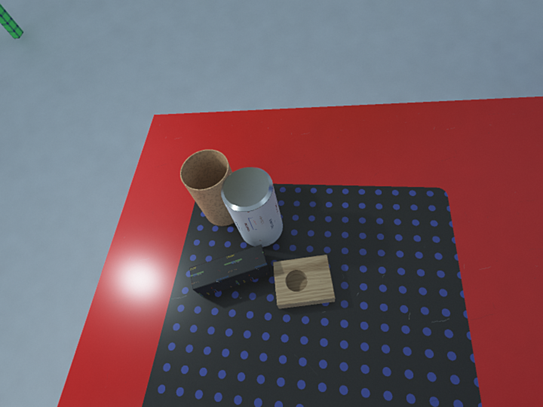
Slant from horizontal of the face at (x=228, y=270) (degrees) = 0
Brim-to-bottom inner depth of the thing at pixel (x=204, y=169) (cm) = 10
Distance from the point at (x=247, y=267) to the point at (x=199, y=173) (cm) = 16
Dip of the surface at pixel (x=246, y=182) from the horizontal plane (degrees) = 0
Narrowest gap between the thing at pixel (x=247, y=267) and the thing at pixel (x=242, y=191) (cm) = 1
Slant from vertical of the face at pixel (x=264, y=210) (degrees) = 0
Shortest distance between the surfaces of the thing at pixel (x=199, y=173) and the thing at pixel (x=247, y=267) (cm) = 7
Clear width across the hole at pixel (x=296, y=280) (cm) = 3
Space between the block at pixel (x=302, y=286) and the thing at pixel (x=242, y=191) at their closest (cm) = 3
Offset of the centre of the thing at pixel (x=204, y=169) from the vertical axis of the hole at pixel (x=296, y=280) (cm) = 17
